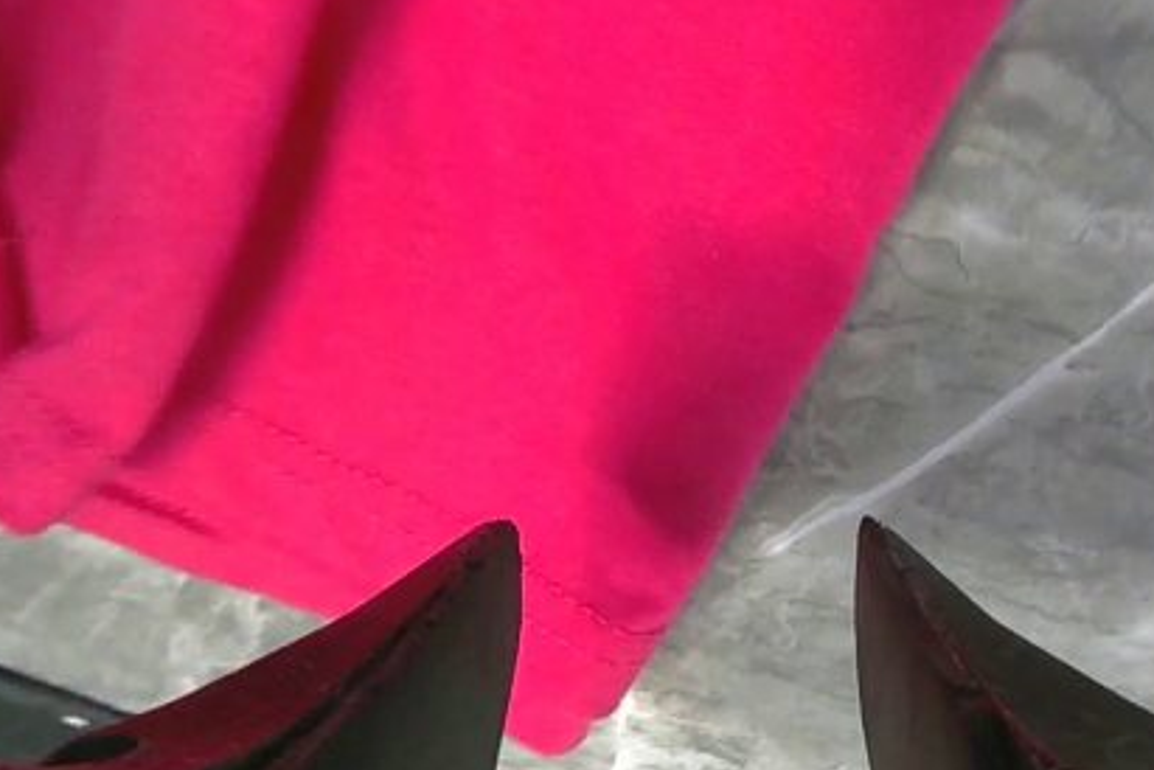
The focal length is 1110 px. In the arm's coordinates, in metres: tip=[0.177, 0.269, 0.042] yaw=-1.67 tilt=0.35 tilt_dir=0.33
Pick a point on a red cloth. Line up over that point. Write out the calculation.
Red cloth: at (346, 153)
Going straight down, the gripper lands at: (710, 457)
Gap right in the image: about -0.050 m
Gap up in the image: about 0.045 m
Image right, in the arm's axes = (cos(yaw), sin(yaw)) = (cos(-1.67), sin(-1.67)) = (-0.099, -0.995)
Image up, in the arm's axes = (-sin(yaw), cos(yaw)) = (0.995, -0.099)
Move = gap right * image right + gap up * image up = -0.050 * (-0.099, -0.995) + 0.045 * (0.995, -0.099) = (0.050, 0.045) m
Goal = tip + move = (0.177, 0.269) + (0.050, 0.045) = (0.227, 0.314) m
Length of the move = sqrt(0.050^2 + 0.045^2) = 0.067 m
Lined up before moving (within 0.02 m)? 0.067 >= 0.02, so no
